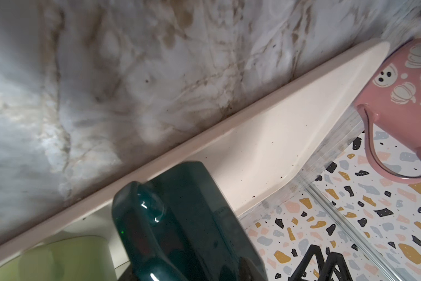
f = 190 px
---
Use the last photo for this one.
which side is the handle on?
right
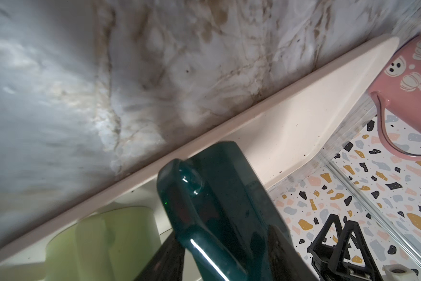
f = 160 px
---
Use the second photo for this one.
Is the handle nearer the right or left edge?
right
